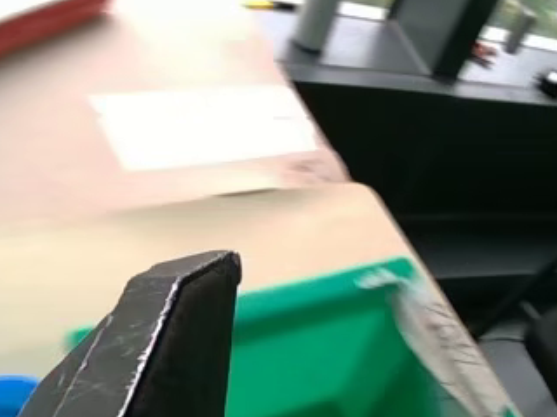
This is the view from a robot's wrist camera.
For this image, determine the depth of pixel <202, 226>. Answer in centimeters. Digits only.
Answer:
35.4
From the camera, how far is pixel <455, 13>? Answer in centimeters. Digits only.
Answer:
95.4
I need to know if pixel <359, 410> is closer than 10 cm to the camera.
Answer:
No.
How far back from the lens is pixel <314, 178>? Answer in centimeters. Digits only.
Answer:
40.9
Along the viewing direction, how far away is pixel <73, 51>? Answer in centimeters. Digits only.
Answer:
42.6
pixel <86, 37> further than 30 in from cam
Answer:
No.
